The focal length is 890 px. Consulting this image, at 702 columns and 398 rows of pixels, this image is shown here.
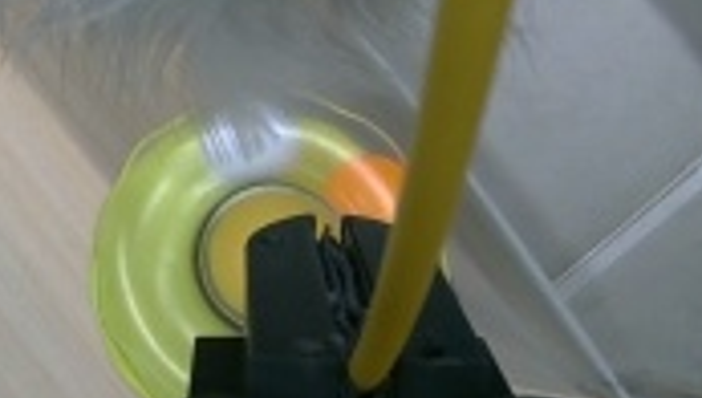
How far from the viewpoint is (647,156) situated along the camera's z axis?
50.8cm

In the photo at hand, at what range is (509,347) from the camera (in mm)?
351

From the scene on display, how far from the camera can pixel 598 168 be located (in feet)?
1.649

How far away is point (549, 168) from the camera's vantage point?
0.498 metres

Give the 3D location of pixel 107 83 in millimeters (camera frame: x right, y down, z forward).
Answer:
(-130, -62, 461)

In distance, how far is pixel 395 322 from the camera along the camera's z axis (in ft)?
0.261

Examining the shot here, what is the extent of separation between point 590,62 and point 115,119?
10.30 inches

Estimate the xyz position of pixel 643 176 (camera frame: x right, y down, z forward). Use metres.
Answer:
(0.158, -0.012, 0.506)

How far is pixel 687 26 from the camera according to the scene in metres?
0.518

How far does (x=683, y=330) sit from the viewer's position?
1.194 ft

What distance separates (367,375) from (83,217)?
393 mm

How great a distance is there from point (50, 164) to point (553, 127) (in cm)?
27.2

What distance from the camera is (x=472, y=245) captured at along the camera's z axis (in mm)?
308

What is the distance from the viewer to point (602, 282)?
1.556 ft

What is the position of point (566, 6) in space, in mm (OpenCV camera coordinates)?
(117, -106, 508)

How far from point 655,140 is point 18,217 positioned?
0.348m
